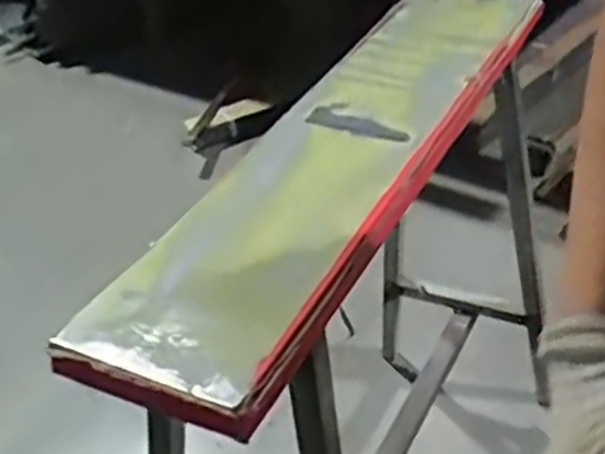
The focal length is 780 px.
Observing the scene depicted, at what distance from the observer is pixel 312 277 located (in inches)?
26.31

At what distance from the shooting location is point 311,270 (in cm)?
67.5

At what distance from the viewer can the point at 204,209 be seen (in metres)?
0.755

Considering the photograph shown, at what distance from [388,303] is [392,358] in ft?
0.398

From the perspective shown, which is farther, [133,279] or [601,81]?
[133,279]

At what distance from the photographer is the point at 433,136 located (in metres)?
0.823

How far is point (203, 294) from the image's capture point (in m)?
0.680

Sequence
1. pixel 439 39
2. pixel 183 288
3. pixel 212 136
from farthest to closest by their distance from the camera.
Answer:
pixel 212 136 → pixel 439 39 → pixel 183 288

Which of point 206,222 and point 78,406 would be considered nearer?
point 206,222

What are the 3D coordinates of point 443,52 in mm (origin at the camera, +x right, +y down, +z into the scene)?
(183, -226, 1002)

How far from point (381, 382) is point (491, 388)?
0.234 meters

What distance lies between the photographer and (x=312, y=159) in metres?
0.803

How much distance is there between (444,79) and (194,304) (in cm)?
45.7

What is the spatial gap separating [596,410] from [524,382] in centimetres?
127.5

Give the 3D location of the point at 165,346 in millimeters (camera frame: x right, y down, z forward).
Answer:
(-108, 95, 624)

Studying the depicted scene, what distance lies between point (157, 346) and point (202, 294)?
0.238 ft

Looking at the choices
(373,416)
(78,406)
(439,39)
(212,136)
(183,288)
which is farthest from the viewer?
(212,136)

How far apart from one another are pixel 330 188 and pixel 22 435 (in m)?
1.292

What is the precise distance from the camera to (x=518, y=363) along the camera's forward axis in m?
1.656

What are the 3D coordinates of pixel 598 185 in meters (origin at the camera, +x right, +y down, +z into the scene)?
(0.184, -0.026, 0.482)

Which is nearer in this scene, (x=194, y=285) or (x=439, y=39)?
(x=194, y=285)

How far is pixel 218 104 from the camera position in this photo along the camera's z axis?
2.620 m

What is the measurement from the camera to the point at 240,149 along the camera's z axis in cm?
258.5
